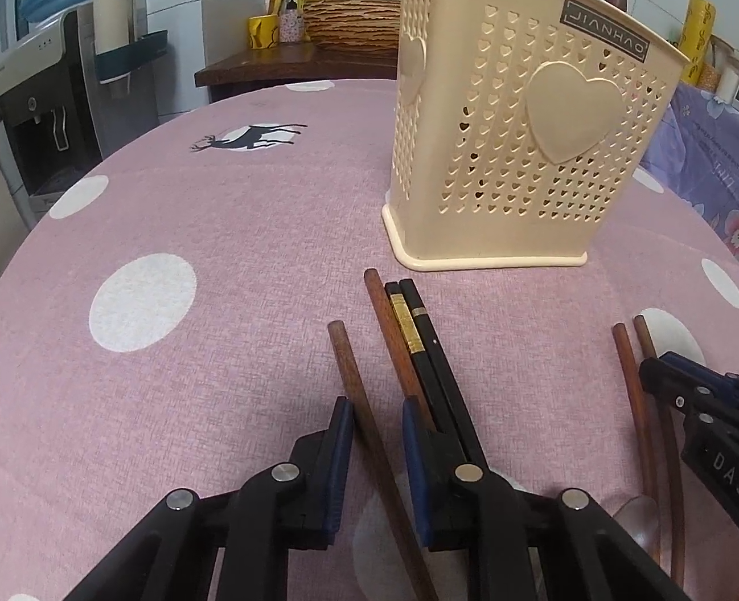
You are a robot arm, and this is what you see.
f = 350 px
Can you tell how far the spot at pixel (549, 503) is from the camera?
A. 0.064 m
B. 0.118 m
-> A. 0.064 m
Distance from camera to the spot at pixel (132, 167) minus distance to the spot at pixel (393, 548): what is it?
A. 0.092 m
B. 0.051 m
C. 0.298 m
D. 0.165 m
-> D. 0.165 m
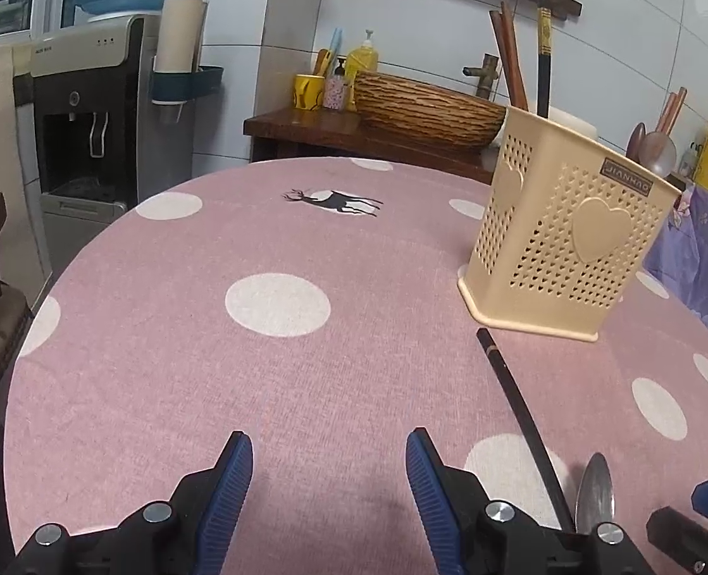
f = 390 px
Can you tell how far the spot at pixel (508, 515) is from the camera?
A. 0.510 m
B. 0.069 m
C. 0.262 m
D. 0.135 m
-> B. 0.069 m
